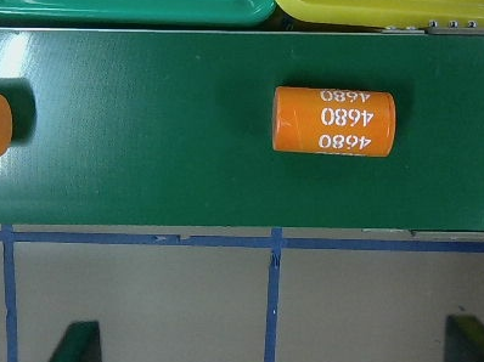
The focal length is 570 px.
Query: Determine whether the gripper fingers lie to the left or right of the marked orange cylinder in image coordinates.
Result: left
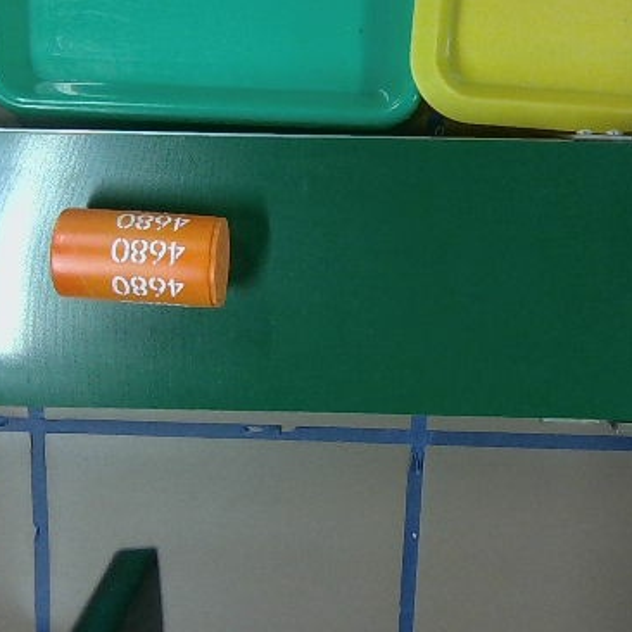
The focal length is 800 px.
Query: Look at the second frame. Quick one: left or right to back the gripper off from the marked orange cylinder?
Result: right
